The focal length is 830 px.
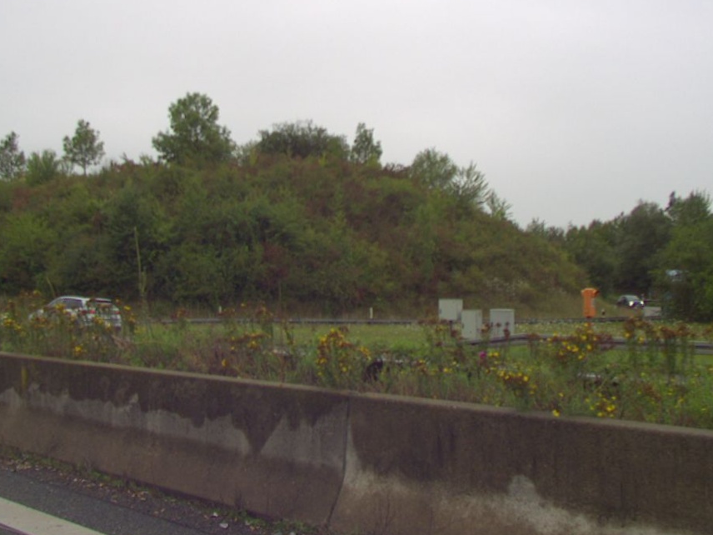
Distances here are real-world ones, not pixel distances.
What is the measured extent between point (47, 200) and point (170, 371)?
67.3 m

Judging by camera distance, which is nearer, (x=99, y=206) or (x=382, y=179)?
(x=99, y=206)

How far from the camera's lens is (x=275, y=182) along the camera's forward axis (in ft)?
228

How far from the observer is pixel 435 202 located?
232 ft

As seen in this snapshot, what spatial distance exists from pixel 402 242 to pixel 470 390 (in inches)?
2381

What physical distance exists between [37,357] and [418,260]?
57.3 meters

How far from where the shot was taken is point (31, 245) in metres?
58.9

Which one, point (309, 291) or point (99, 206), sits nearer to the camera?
point (309, 291)

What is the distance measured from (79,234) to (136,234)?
7144 mm

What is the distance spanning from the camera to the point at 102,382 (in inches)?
246

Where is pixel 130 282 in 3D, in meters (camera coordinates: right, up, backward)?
(-15.72, -0.95, -56.34)

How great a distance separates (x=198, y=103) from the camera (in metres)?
77.9

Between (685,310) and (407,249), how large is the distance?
2177 cm

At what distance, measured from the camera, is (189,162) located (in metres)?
73.4

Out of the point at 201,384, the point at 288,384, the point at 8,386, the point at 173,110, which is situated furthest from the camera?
the point at 173,110

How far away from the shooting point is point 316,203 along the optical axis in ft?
222

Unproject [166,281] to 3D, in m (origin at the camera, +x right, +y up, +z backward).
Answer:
(-13.03, -0.92, -55.74)

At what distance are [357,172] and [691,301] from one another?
36.6 meters

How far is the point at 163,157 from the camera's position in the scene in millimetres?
76329

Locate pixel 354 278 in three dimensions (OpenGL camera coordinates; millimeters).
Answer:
(-261, -732, -58065)

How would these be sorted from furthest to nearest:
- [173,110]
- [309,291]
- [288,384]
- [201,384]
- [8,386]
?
[173,110]
[309,291]
[8,386]
[288,384]
[201,384]

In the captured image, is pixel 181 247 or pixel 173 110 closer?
pixel 181 247

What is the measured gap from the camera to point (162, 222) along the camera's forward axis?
58.1m
